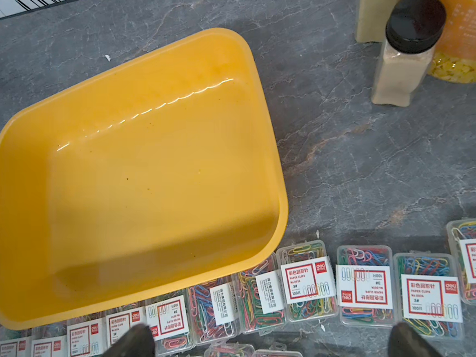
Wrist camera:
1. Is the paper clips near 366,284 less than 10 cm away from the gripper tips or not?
No
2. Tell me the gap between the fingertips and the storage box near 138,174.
Around 33.3 cm
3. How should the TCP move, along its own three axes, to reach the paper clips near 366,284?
8.9 cm right, 11.0 cm down and 13.0 cm forward
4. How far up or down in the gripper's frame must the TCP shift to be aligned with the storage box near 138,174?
6.9 cm down
